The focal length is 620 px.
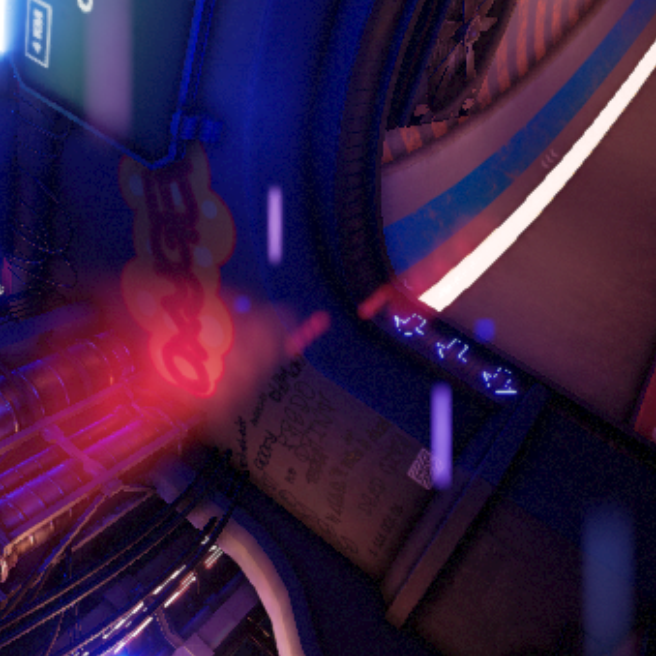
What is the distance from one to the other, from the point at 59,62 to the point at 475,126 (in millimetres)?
14776

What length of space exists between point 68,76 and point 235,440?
32.7 feet

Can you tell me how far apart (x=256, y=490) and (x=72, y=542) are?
4.63 metres

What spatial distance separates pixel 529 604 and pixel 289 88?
12383 millimetres

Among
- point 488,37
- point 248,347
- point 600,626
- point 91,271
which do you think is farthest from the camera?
point 488,37

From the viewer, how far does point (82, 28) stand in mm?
14000

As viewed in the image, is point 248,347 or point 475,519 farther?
point 248,347

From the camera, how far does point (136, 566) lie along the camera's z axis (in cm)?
1842

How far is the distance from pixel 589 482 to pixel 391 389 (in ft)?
15.8

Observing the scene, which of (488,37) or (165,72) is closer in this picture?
(165,72)

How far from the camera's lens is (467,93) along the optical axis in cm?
2031

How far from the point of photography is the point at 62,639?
15.6m

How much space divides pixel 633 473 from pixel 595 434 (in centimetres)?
162

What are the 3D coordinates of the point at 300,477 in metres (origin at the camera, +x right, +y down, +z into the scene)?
(-0.67, 3.82, 16.08)

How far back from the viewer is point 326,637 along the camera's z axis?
1429 centimetres

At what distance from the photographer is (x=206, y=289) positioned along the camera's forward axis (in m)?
15.6

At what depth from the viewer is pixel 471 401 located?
50.4 feet

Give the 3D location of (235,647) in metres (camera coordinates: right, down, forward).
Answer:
(-2.50, 8.71, 17.22)

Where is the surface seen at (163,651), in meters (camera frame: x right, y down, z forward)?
(-4.22, 8.34, 16.36)

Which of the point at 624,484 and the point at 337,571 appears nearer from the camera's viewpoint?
the point at 624,484

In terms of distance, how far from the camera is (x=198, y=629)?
55.9 ft

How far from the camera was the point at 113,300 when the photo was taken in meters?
17.8

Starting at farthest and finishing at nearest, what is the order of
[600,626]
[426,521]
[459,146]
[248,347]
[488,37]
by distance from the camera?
[459,146] > [488,37] > [248,347] > [426,521] > [600,626]
